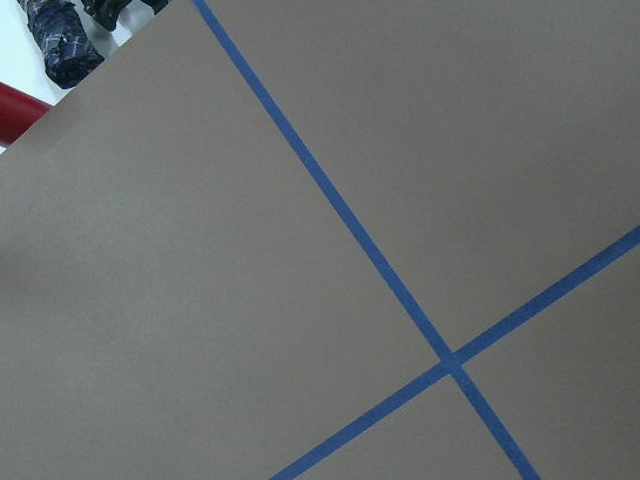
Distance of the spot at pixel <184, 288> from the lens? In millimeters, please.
464 mm
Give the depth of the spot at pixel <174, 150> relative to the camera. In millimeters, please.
484 mm
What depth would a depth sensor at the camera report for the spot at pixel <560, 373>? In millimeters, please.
365 mm
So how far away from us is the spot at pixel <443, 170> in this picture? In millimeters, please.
407 mm
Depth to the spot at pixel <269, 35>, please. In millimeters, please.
468 mm
